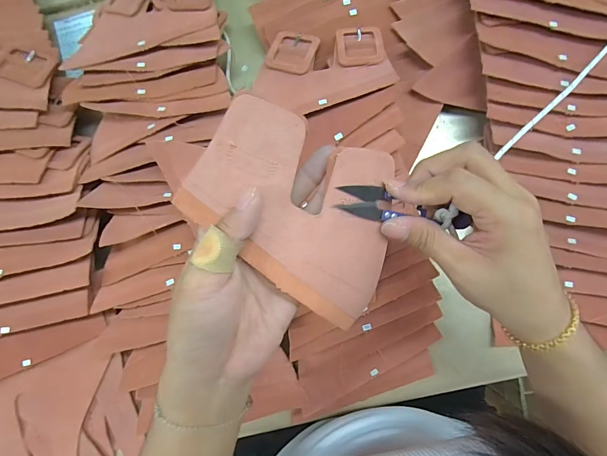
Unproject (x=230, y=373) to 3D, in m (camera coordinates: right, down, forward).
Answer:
(-0.043, 0.086, 0.210)

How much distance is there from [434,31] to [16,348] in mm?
533

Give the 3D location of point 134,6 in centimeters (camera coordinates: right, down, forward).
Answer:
(-18.0, -23.5, 37.7)

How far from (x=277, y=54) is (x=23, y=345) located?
0.39 metres

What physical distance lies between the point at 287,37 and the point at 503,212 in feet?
0.96

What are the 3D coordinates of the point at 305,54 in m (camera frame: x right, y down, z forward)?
(0.002, -0.177, 0.361)

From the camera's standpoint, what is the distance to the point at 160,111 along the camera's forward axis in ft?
1.19

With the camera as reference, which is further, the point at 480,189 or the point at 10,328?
the point at 10,328

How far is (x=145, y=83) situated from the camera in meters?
0.37

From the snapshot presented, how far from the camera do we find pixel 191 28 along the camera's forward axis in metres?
0.37

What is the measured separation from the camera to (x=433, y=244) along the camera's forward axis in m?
0.22

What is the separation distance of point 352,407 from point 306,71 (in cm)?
35.5

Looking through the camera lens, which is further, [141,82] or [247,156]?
[141,82]

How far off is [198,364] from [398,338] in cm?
22.8

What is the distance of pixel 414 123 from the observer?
1.235 feet

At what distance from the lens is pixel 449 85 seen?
0.37 metres

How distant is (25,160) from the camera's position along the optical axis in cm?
34.3

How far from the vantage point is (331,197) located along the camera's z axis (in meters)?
0.22

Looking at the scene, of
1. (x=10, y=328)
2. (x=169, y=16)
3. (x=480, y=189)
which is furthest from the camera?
(x=169, y=16)

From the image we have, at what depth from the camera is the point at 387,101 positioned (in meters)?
0.35

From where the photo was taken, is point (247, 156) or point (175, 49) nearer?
point (247, 156)

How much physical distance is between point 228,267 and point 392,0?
1.144ft

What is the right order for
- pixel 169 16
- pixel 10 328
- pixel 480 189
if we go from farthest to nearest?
pixel 169 16 → pixel 10 328 → pixel 480 189
